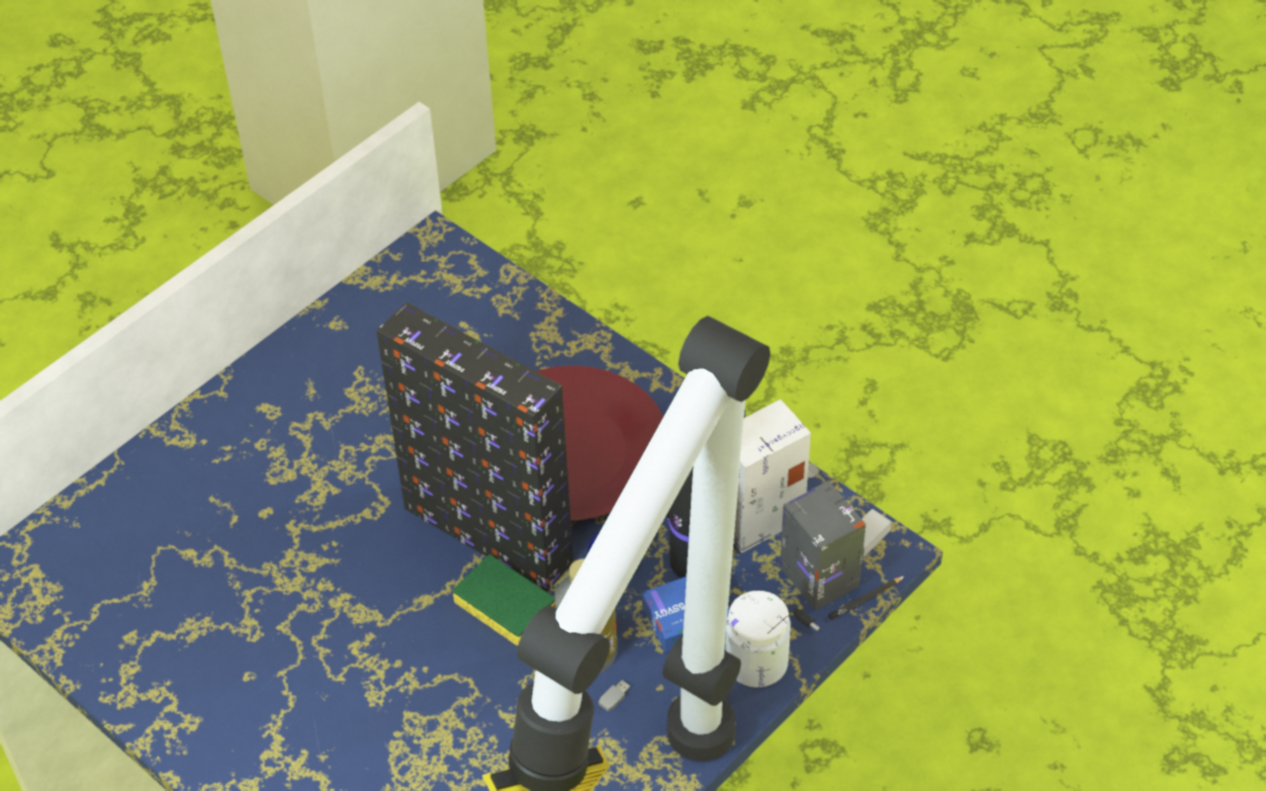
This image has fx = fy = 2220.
How much is the distance from the USB stick at (x=613, y=696) to the point at (x=1131, y=735)?
Options: 213 centimetres | 121 centimetres | 374 centimetres | 69 centimetres
121 centimetres
Any idea how far the pencil at (x=863, y=598) is from the box at (x=479, y=444)?
Options: 72 centimetres | 48 centimetres | 108 centimetres
48 centimetres
Kindly provide the distance between the point at (x=693, y=360) and the sponge at (x=500, y=597).
Options: 106 centimetres | 65 centimetres
65 centimetres
Determine whether the sponge at (x=500, y=597) is located at a distance greater than 600 centimetres from the camera.
Options: Yes | No
No
